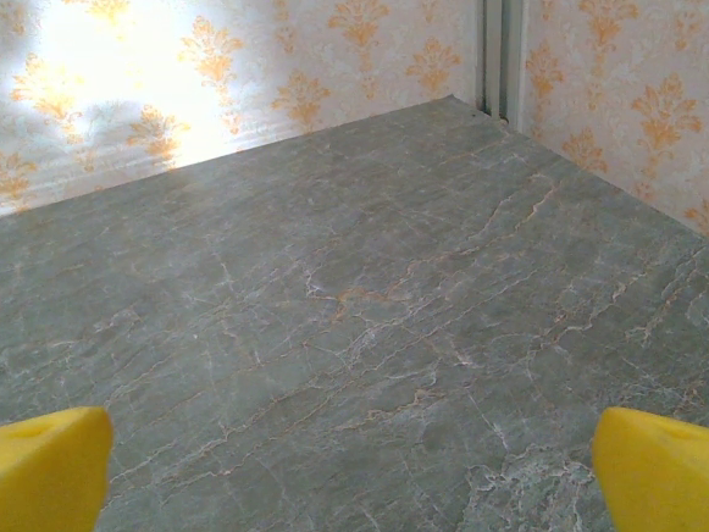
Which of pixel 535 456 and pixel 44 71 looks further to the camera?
pixel 44 71

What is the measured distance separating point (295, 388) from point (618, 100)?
13.30 inches

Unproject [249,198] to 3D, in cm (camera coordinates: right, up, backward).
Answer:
(-8.7, 5.6, -39.6)

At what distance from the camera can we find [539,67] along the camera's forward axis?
0.453 m

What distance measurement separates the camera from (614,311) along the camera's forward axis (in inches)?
9.51

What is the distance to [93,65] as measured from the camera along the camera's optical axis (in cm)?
40.6

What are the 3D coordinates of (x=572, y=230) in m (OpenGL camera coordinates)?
(0.138, 0.023, -0.299)

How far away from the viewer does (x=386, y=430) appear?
0.683 feet

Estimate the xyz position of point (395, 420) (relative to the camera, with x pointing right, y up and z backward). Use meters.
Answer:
(0.018, -0.068, -0.211)

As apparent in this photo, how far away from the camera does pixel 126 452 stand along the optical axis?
21.9 centimetres

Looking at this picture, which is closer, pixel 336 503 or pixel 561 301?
pixel 336 503

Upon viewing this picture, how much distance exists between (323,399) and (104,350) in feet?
0.457

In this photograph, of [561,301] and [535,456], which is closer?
[535,456]

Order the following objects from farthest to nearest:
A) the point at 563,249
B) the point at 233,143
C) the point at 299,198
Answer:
1. the point at 233,143
2. the point at 299,198
3. the point at 563,249

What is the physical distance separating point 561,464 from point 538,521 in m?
0.025

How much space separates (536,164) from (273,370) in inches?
10.30

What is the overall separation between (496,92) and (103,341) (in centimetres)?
43.3

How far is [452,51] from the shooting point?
49.2 centimetres

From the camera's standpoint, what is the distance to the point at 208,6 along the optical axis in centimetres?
40.8

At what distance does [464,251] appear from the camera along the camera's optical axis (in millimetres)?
298

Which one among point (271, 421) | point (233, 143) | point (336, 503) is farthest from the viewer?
point (233, 143)

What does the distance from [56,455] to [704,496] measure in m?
0.098

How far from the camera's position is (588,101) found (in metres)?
0.407
